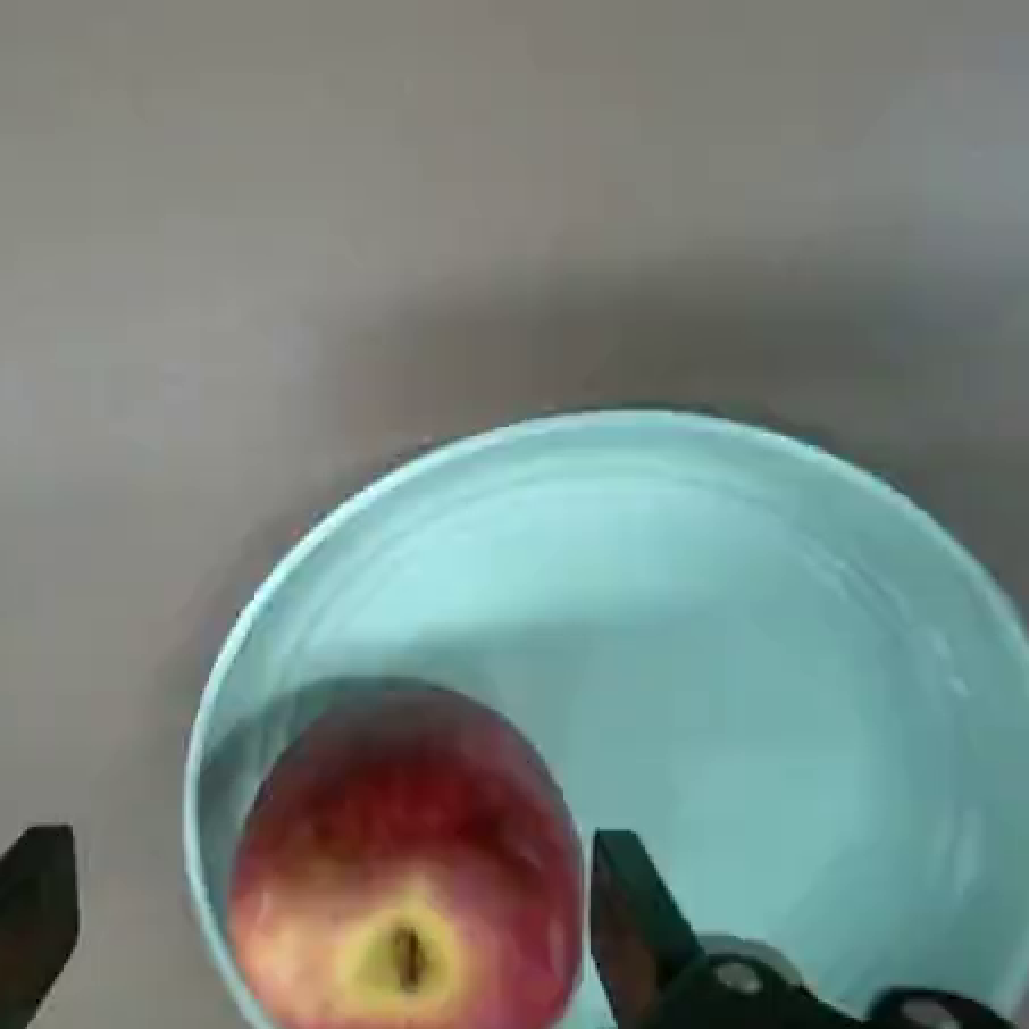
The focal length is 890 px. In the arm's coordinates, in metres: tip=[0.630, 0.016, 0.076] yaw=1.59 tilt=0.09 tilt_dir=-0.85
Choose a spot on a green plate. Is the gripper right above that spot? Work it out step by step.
Green plate: at (743, 659)
Spot straight below the gripper: (343, 825)
Offset right in the picture ≈ 0.091 m
Offset up in the picture ≈ 0.012 m
Picture right, in the arm's axes = (cos(yaw), sin(yaw)) = (cos(1.59), sin(1.59)) = (-0.019, 1.000)
Picture up, in the arm's axes = (-sin(yaw), cos(yaw)) = (-1.000, -0.019)
Move = offset right · picture right + offset up · picture up = 0.091 · (-0.019, 1.000) + 0.012 · (-1.000, -0.019) = (-0.014, 0.091) m
Goal = tip + move = (0.630, 0.016) + (-0.014, 0.091) = (0.616, 0.107) m
Distance to move = √((-0.014)² + 0.091²) = 0.092 m
Lined up (within 0.02 m)? 0.092 ≥ 0.02, so no
